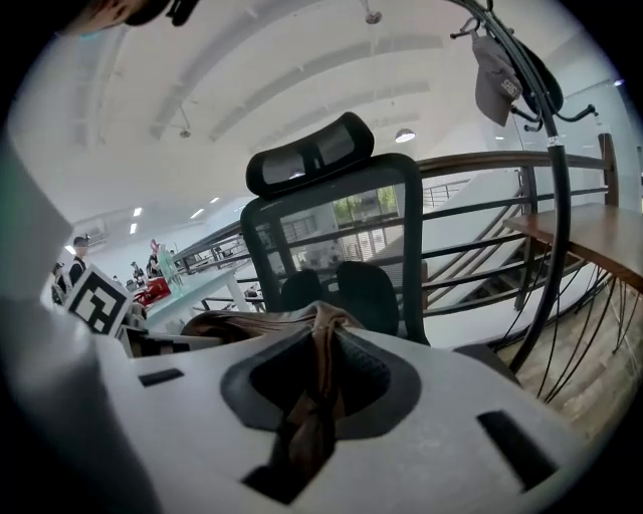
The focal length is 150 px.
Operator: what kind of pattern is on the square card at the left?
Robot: black and white blocky marker pattern
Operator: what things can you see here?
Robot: office chair, coat rack, caps, railing, wooden tabletop, cables, marker card
Operator: What is the Euclidean distance between the point at (331,221) and the spot at pixel (406,150)? [cm]
Robot: Best guess: 569.8 centimetres.
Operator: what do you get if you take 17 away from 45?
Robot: taking 17 away from 45 leaves 28.
Operator: the point at (331,221) or the spot at pixel (242,156) nearer to camera
Robot: The point at (331,221) is in front.
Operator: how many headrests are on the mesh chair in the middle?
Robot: just one
